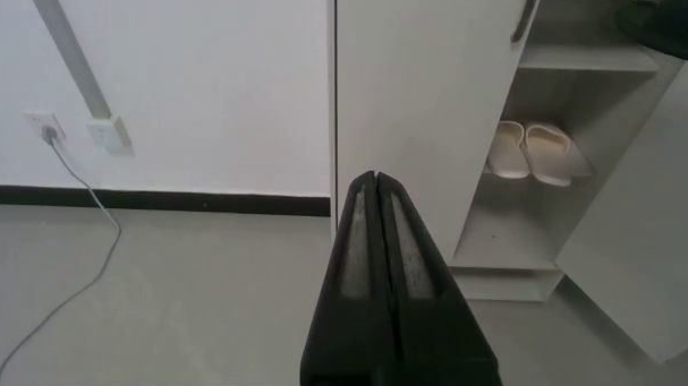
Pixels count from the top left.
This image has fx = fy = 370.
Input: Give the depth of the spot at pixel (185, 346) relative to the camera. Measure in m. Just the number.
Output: 0.872
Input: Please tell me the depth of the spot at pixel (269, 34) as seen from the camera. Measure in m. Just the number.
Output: 0.821
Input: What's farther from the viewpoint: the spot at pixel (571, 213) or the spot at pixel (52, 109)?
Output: spot at pixel (52, 109)
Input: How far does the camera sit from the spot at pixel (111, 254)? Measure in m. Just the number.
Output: 1.063
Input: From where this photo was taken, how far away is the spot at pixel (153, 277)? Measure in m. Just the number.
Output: 1.006
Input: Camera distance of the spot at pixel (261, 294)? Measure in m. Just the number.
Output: 0.979
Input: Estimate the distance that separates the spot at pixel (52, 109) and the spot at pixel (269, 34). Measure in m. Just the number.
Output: 0.630
